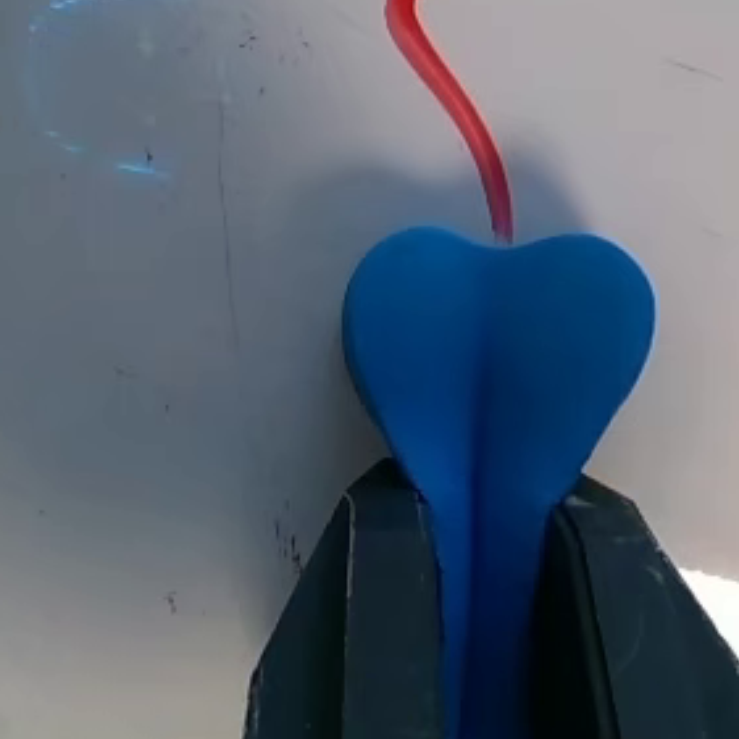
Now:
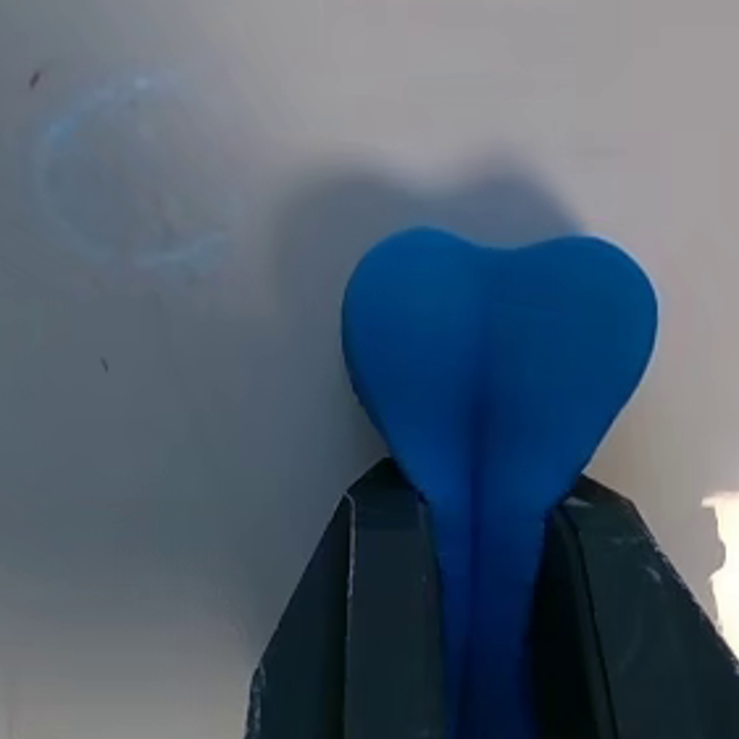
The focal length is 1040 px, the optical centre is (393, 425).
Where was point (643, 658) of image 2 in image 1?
on the gripper
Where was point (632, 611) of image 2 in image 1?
on the gripper
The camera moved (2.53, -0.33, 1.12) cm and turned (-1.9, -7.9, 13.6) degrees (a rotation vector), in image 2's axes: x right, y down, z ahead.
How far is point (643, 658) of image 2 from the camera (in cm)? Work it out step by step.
Match in image 1: it moves with the camera, so can't triangulate
Depth by eye ≈ 8.7 cm
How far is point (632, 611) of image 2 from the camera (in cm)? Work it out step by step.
Match in image 1: it moves with the camera, so can't triangulate
Depth by eye ≈ 9.2 cm
